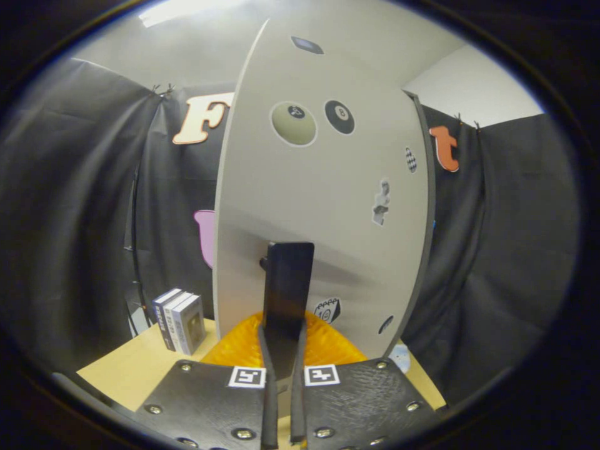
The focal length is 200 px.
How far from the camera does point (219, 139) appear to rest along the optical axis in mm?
759

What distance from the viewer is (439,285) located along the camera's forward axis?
2.930ft

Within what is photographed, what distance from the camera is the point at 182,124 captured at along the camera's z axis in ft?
2.450

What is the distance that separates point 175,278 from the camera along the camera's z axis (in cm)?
81.8

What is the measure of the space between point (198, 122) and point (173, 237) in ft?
2.034

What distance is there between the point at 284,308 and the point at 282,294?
0.012 meters

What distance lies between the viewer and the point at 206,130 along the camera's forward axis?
2.466 feet

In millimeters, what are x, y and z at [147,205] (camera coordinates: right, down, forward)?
(-696, -110, 752)

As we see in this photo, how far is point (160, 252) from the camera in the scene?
79.0 cm

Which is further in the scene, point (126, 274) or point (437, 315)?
point (437, 315)

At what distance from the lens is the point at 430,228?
0.329 m

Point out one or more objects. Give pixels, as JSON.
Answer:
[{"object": "pale cabinet door", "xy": [319, 205]}, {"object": "wooden tabletop", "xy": [142, 365]}, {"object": "dark vertical handle", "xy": [288, 281]}]

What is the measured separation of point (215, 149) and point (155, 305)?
28.90 inches

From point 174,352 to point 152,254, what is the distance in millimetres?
527

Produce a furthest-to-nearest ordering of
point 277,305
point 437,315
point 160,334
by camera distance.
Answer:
point 437,315, point 160,334, point 277,305

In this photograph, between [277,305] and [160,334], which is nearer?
[277,305]

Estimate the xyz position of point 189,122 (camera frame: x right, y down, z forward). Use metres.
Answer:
(-0.503, -0.561, 0.746)

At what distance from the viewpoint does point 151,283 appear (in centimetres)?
76.8
